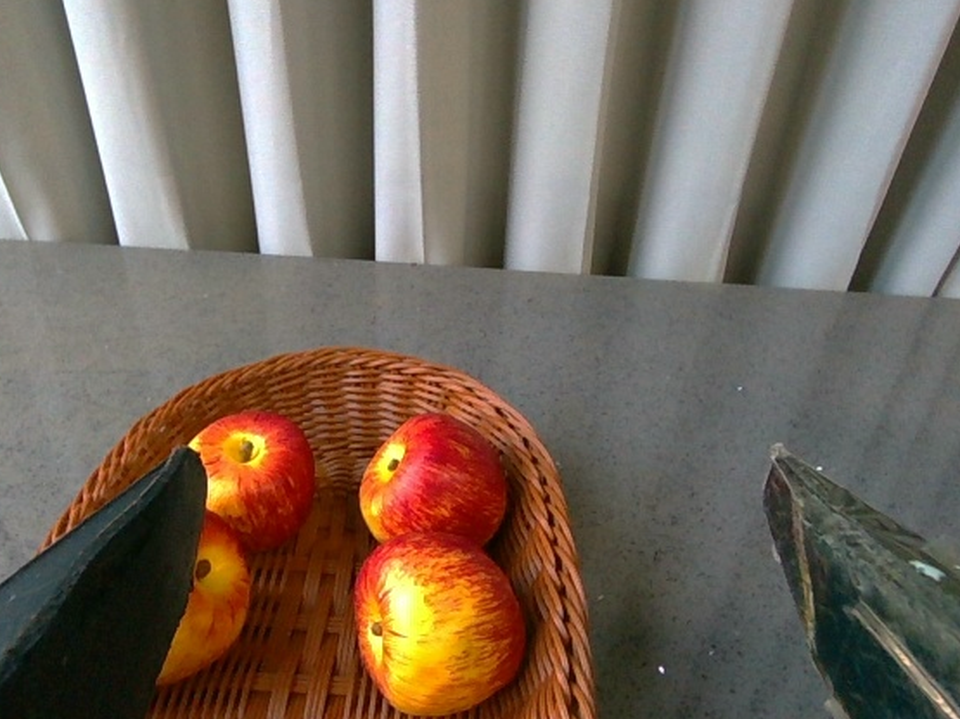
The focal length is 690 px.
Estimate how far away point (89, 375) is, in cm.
53.8
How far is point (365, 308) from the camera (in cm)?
62.8
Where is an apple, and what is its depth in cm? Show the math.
Position in the image: (256, 455)
Opposite edges: (241, 412), (277, 547)
Apparent size = √((277 - 241)² + (547 - 412)²) = 140 px
Actual size ≈ 7.3 cm
Depth = focal length × actual size / apparent size = 690 × 7.3 / 140 = 36.0 cm
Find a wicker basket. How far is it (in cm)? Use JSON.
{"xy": [291, 676], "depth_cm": 31.0}
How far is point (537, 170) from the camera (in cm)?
64.0
